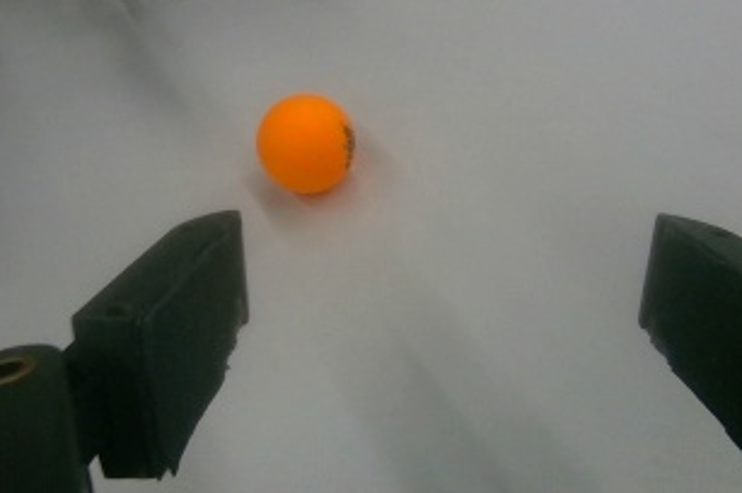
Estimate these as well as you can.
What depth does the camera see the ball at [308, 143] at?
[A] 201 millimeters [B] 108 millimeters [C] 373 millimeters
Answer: [A]
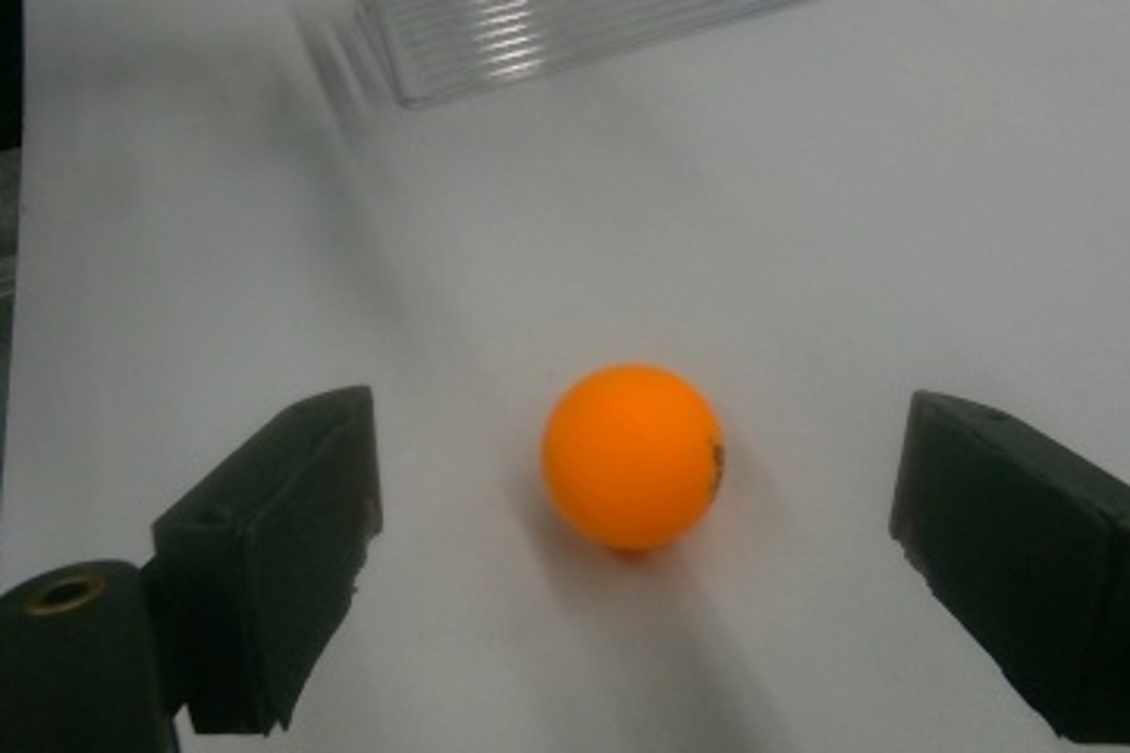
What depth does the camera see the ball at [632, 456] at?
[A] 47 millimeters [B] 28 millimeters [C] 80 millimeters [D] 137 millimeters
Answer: [D]
